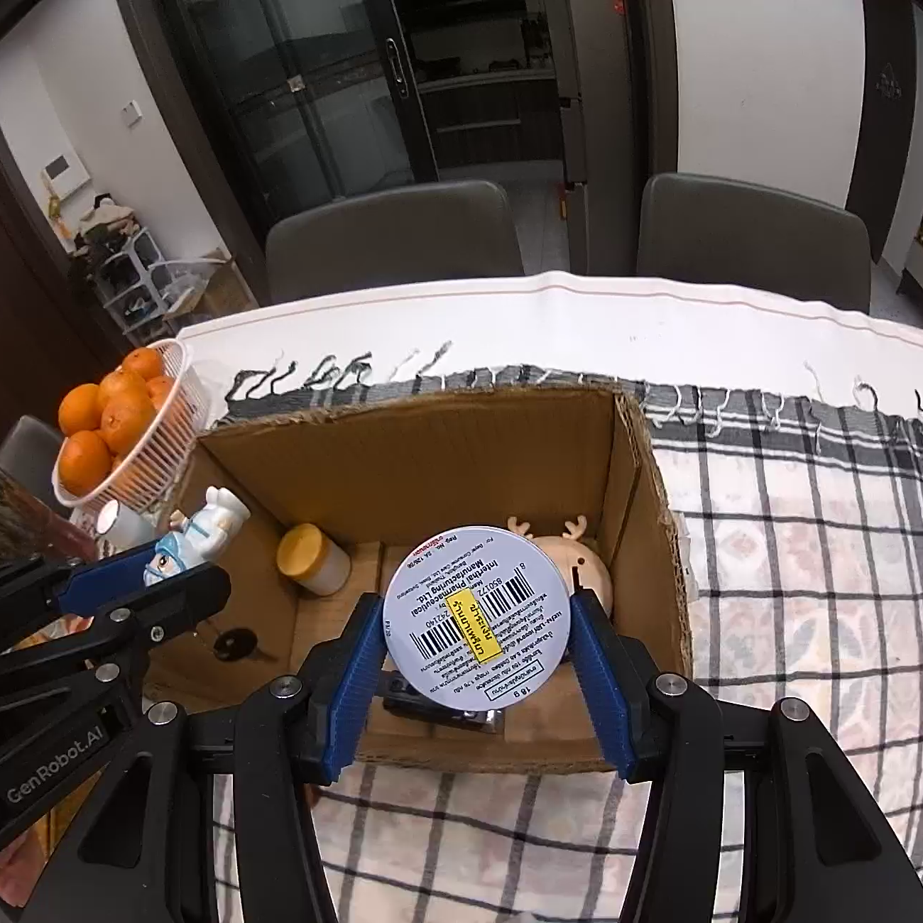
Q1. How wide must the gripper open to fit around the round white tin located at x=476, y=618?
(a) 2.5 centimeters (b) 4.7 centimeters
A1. b

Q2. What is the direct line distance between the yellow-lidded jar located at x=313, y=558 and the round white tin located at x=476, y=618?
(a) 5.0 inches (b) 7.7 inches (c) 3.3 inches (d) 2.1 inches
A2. b

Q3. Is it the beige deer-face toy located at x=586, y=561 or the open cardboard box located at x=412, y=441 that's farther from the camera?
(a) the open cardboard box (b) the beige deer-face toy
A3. b

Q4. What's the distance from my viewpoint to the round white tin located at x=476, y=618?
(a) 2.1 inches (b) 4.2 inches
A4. b

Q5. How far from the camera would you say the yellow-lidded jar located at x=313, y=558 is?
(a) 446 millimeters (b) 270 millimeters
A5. b

